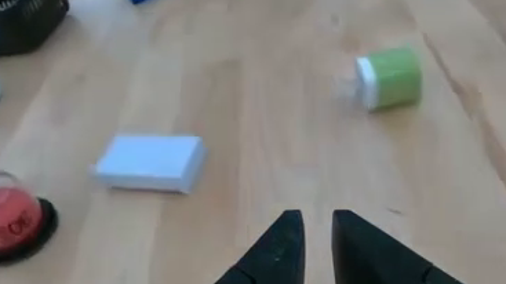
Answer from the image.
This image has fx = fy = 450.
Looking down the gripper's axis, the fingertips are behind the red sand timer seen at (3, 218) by 11.8 cm.
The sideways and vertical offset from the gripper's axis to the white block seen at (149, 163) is 8.4 cm left and 4.5 cm down.
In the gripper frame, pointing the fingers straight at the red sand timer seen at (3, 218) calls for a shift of 15.8 cm left and 6.5 cm down.
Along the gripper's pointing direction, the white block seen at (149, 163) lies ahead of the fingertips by 15.0 cm.
